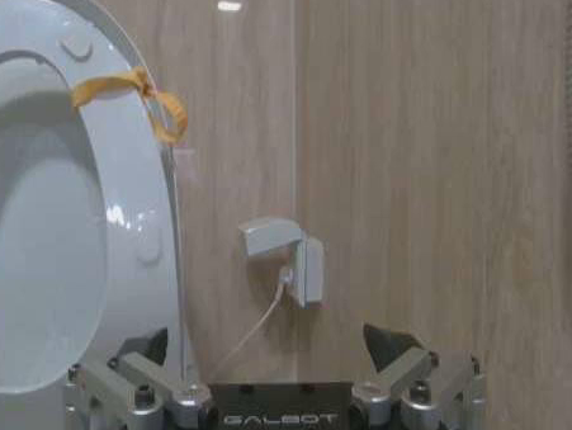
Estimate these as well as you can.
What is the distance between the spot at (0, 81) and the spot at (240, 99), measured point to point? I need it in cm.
47.4 cm.
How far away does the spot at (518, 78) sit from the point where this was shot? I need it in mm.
418 mm.
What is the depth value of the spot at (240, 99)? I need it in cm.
88.2 cm.
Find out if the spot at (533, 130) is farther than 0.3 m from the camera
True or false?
True.
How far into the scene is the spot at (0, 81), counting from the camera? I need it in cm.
49.1 cm.
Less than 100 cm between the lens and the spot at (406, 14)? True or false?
True.
